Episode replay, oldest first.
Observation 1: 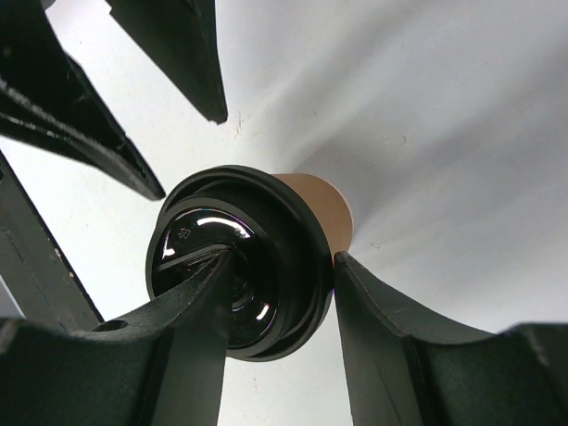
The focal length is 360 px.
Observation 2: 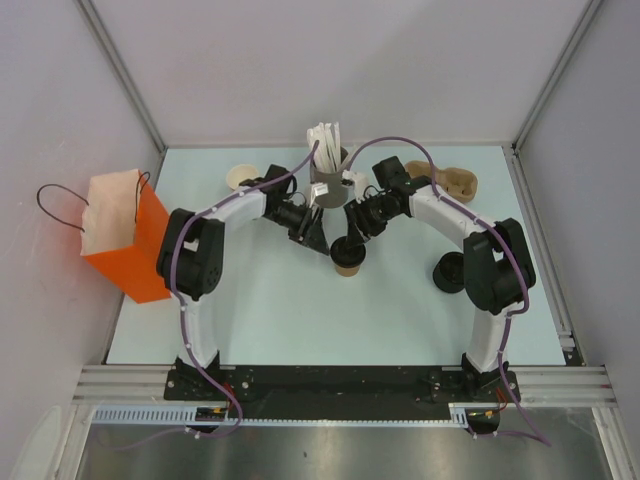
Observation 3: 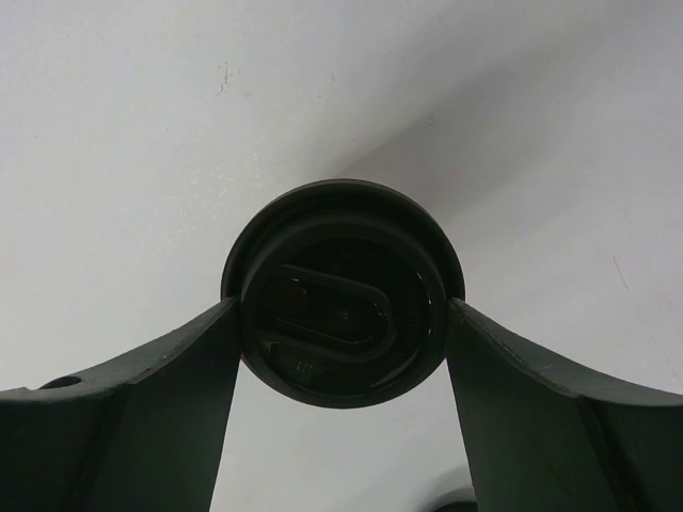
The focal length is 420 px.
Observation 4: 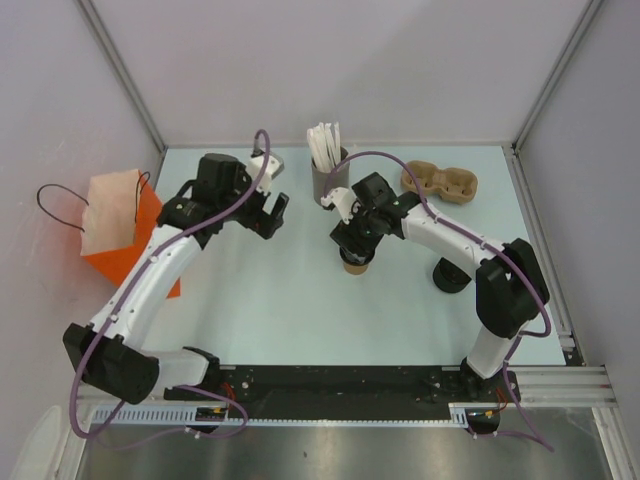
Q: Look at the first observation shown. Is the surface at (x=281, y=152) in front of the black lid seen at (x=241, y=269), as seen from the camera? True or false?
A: False
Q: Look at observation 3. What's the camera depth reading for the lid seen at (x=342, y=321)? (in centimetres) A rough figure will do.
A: 15cm
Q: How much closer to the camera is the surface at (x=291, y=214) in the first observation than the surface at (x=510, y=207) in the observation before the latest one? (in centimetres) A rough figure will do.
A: 9cm
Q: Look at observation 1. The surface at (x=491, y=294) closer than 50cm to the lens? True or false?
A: True
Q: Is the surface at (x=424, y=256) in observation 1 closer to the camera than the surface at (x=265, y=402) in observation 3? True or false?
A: True
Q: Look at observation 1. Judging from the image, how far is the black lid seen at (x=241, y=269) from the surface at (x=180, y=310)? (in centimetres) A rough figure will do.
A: 6cm
